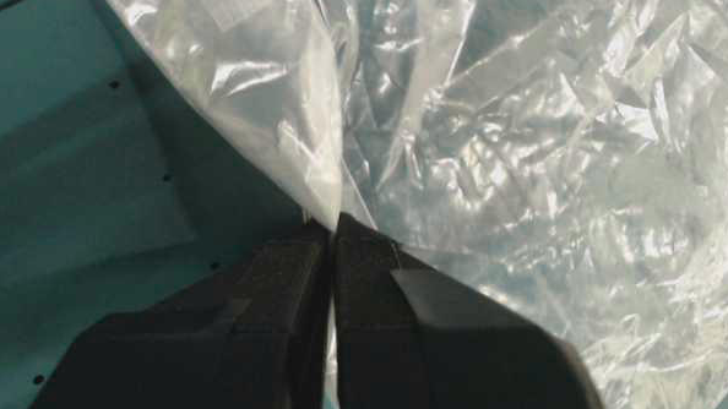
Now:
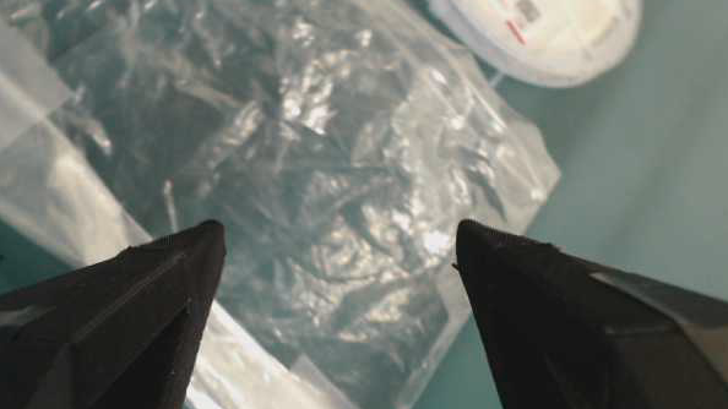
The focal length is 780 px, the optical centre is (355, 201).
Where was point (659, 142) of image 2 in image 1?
out of view
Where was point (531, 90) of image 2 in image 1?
out of view
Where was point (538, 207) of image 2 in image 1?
out of view
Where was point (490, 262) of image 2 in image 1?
on the gripper
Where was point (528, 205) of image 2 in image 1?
out of view
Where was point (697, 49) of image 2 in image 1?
out of view
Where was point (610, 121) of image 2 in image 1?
out of view
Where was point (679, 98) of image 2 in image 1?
out of view
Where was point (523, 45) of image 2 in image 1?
out of view
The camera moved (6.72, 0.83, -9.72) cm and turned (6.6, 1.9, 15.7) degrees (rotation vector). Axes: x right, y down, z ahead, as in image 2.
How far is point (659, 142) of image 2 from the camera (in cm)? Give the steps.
In image 1: out of view, so can't triangulate
Depth by eye ≈ 44.4 cm
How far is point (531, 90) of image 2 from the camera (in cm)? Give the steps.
In image 1: out of view, so can't triangulate
Depth by eye ≈ 39.7 cm
